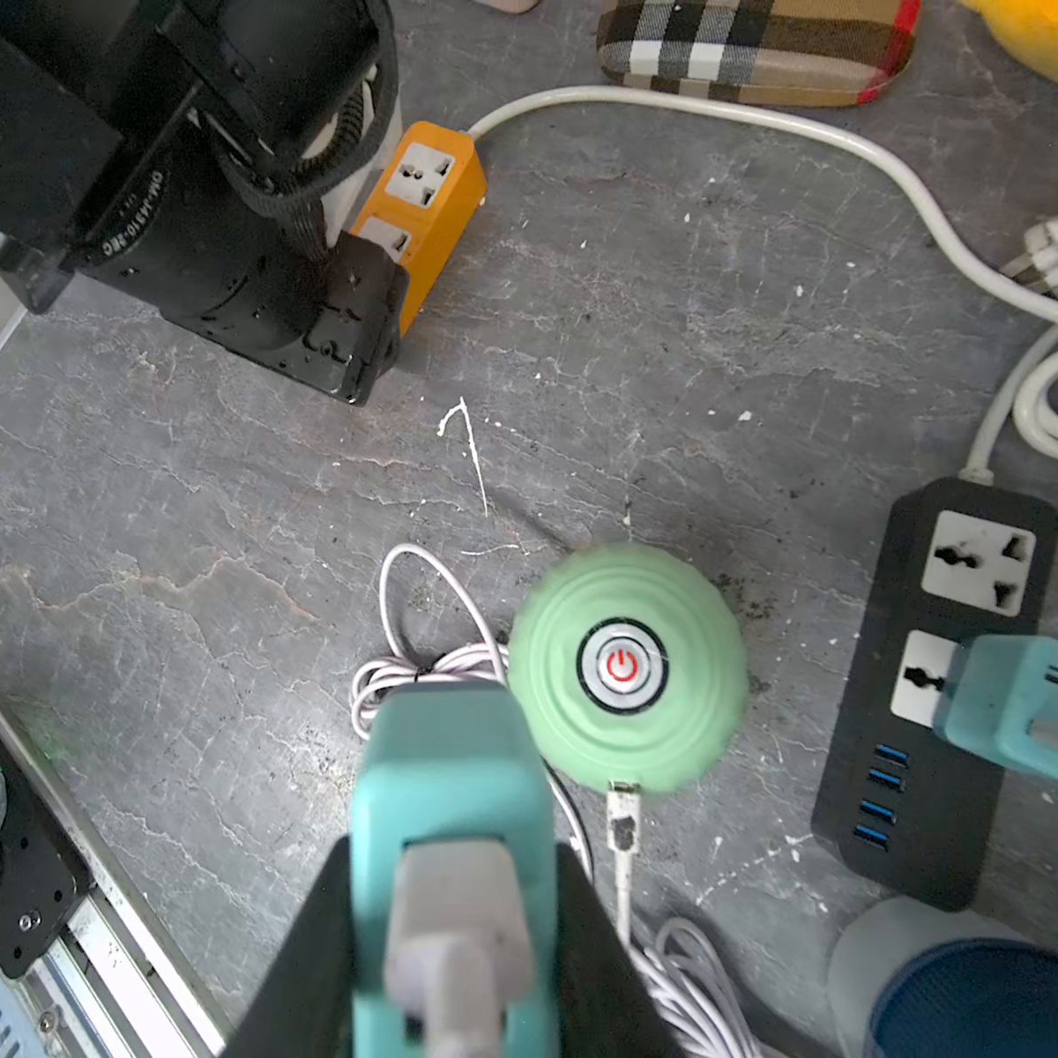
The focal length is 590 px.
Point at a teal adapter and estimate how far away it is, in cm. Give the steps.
Location: (1022, 677)
Edge pixels: (1004, 767), (1050, 638)
Span in pixels = √((1050 - 1004)² + (767 - 638)²) = 137 px
Physical span ≈ 4.3 cm
Depth = focal length · physical span / span in pixels = 590 · 4.3 / 137 = 18.5 cm
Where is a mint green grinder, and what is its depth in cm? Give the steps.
Location: (629, 677)
Edge pixels: (510, 668), (745, 668)
Span in pixels = 745 - 510 = 235 px
Physical span ≈ 7.7 cm
Depth = focal length · physical span / span in pixels = 590 · 7.7 / 235 = 19.3 cm
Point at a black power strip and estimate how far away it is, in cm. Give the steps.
Location: (905, 806)
Edge pixels: (886, 885), (985, 487)
Span in pixels = √((985 - 886)² + (885 - 487)²) = 410 px
Physical span ≈ 15.6 cm
Depth = focal length · physical span / span in pixels = 590 · 15.6 / 410 = 22.4 cm
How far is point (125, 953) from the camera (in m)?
0.341
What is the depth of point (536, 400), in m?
0.337
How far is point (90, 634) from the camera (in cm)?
38.8
